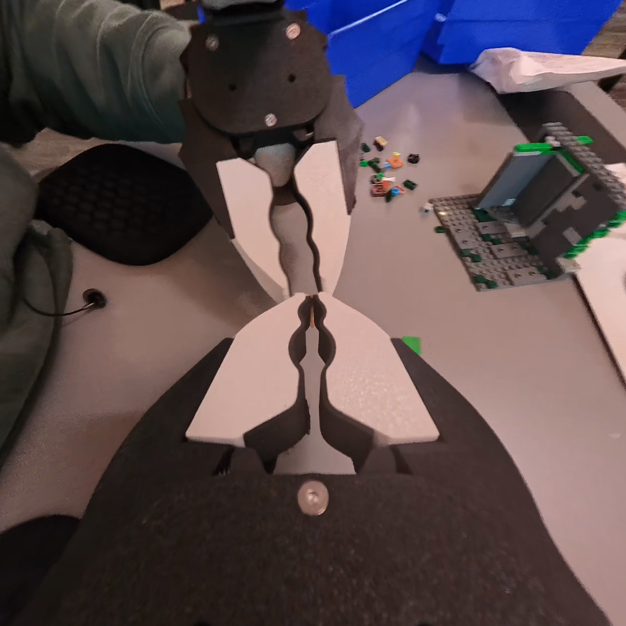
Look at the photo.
The actual distance between the spot at pixel x=500, y=0 and the spot at pixel x=45, y=200 is close to 65 cm.
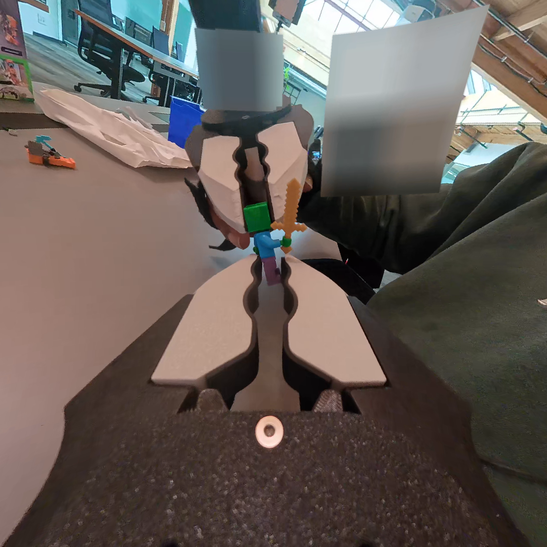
The actual distance between the spot at pixel x=478, y=443 and the spot at pixel x=536, y=11 is close to 532 cm.
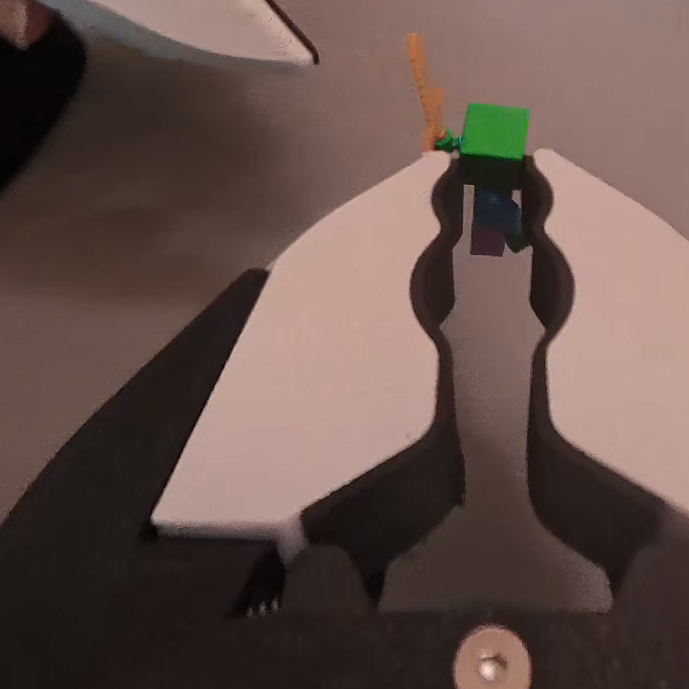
The actual distance between the spot at pixel x=60, y=377 and the spot at pixel x=184, y=186 is close to 7 cm.
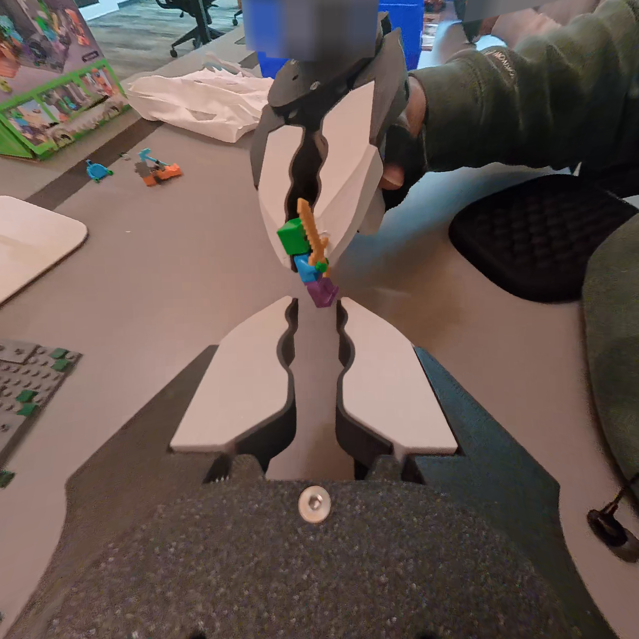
The actual distance between the spot at pixel x=530, y=201 and the spot at pixel x=434, y=356 is close to 20 cm.
